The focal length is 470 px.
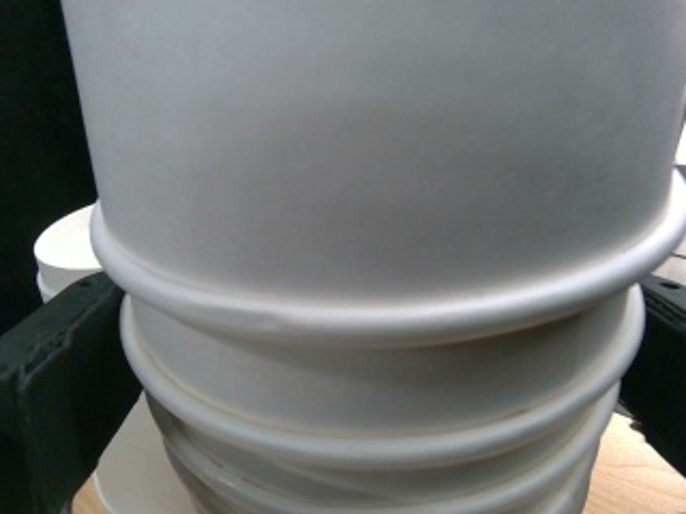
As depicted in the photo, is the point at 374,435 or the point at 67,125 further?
the point at 67,125

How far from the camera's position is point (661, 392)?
0.252 feet

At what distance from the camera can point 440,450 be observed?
0.05 meters

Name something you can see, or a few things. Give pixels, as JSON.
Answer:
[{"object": "ribbed rims", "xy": [378, 311]}]

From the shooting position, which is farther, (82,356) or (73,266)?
(73,266)

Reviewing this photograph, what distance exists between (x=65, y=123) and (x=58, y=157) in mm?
82

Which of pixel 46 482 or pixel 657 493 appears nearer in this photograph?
pixel 46 482

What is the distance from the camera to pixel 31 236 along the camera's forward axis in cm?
107.4

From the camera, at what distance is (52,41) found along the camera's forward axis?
1002 millimetres

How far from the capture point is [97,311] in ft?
0.24

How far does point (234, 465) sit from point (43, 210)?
1248mm

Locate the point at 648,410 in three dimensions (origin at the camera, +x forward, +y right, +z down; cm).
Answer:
(8.0, 5.1, 2.6)

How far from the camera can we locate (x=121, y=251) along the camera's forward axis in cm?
5.4

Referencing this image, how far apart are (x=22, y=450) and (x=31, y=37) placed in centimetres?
121.1

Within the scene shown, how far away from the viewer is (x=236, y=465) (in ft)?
0.20

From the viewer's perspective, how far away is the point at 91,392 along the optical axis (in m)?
0.07

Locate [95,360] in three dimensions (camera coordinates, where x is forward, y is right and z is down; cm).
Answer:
(7.2, -3.9, 1.6)
